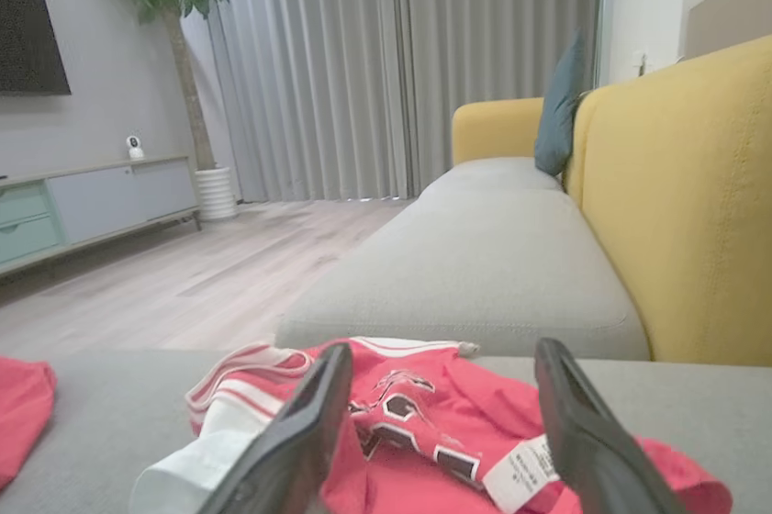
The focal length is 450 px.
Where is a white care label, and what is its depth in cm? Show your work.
Pixel: (520, 474)
Opposite edges: (508, 454), (537, 492)
Apparent size = √((537 - 508)² + (492 - 454)²) = 48 px
Actual size ≈ 2.5 cm
Depth = focal length × actual size / apparent size = 450 × 2.5 / 48 = 23.4 cm
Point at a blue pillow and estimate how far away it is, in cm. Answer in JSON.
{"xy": [560, 105], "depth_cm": 167.4}
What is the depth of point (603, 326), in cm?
62.0
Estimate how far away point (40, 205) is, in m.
2.01
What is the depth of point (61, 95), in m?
2.41
